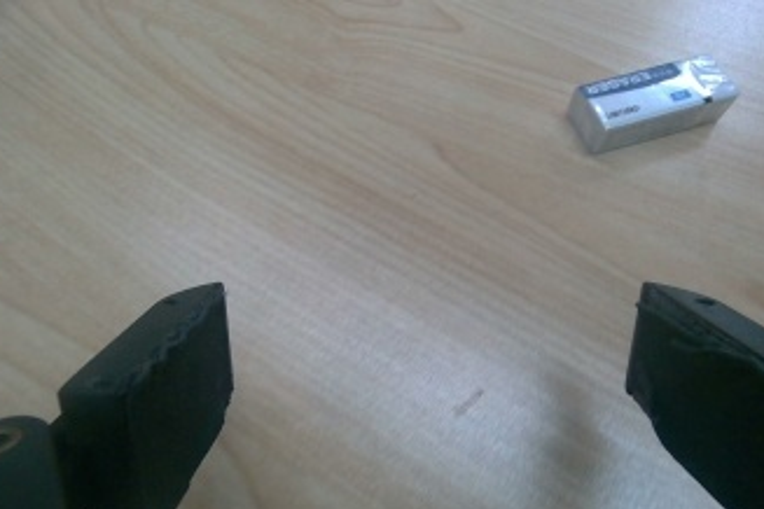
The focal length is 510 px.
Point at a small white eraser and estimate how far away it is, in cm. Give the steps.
Location: (653, 101)
Edge pixels: (573, 124), (730, 81)
Size in the image = √((730 - 573)² + (124 - 81)²) = 163 px
Actual size ≈ 4.5 cm
Distance = focal length × actual size / size in the image = 510 × 4.5 / 163 = 14.1 cm
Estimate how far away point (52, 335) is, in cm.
12.9
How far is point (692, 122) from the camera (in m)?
0.15
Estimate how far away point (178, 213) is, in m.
0.14
